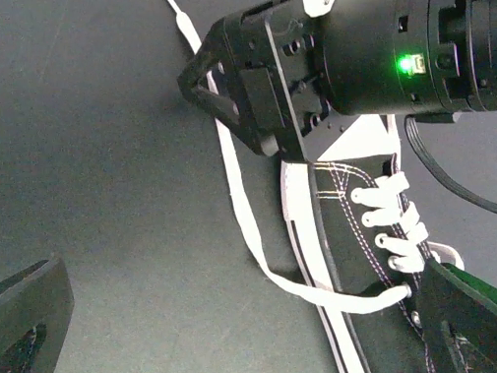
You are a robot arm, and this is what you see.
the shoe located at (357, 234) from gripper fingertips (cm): 16.4
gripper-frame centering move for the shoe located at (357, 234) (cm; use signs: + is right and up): 7.0, -8.1
